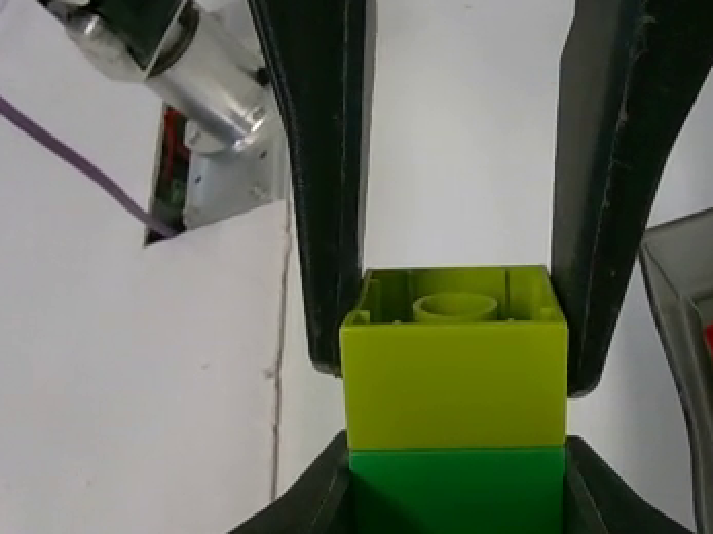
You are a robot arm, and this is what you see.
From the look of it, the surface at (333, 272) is 0.117 m from the camera.
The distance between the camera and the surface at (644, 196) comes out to 0.108 m.
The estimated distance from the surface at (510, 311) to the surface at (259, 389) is 0.384 m.
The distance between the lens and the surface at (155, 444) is 0.538 m.
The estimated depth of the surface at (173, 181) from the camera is 0.636 m.
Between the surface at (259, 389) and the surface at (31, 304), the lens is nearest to the surface at (259, 389).
